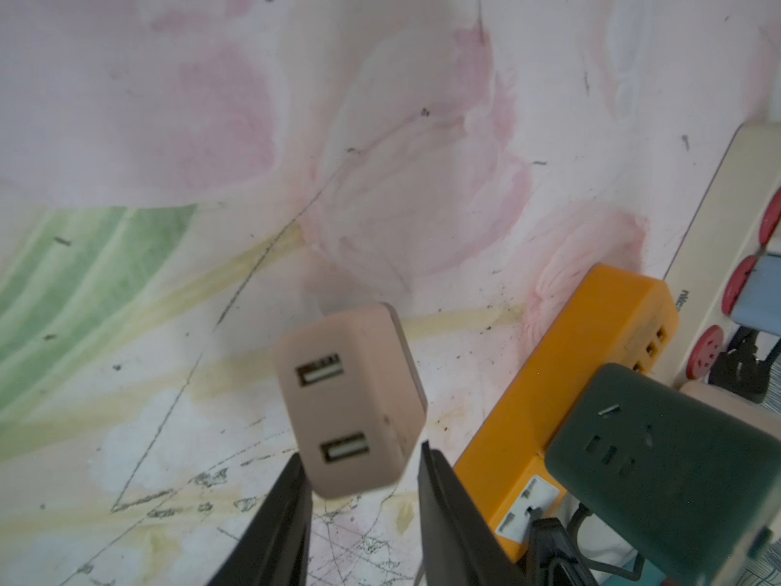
If the taupe two-port USB plug at 345,367 is handed over to where the orange socket block at 615,322 sits, which way does it travel in the image, right or left? Answer: right
If a vertical line is drawn on the image halfway between the orange socket block at 615,322 and the taupe two-port USB plug at 345,367, is the taupe two-port USB plug at 345,367 to its left or right? Answer: left
